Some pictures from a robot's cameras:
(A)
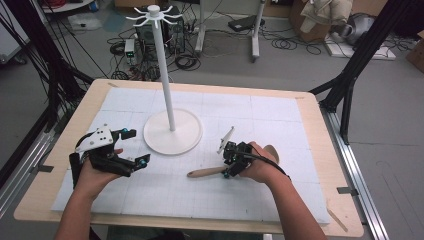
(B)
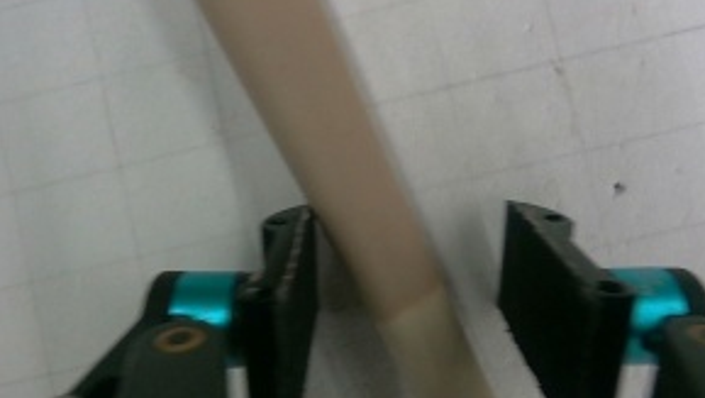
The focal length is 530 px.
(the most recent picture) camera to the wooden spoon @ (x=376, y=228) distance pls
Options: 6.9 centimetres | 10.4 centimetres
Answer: 10.4 centimetres
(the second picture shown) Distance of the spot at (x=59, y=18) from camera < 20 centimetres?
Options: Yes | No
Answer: Yes
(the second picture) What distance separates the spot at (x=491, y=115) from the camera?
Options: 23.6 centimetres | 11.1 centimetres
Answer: 11.1 centimetres
